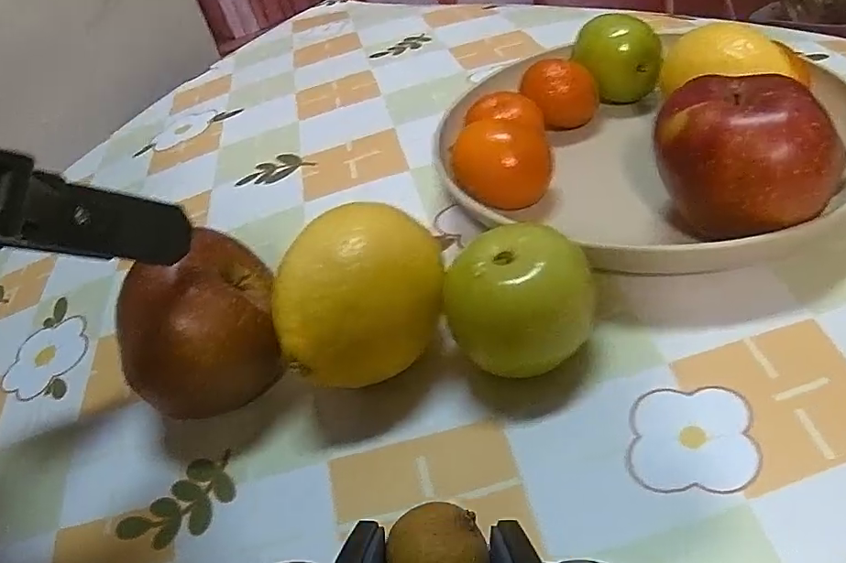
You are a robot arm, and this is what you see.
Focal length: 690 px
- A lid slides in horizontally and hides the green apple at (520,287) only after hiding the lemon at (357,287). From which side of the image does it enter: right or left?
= left
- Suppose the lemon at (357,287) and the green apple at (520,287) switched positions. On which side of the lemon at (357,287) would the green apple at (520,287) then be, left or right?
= left
